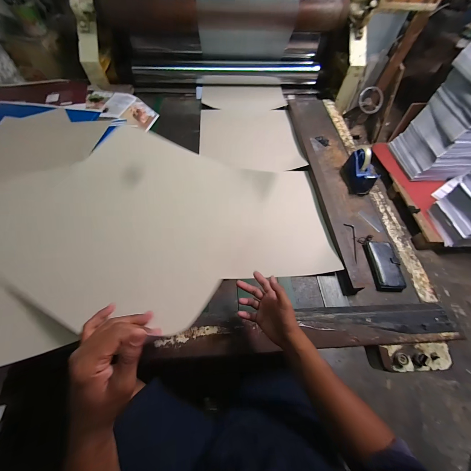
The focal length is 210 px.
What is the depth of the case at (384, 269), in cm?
65.7
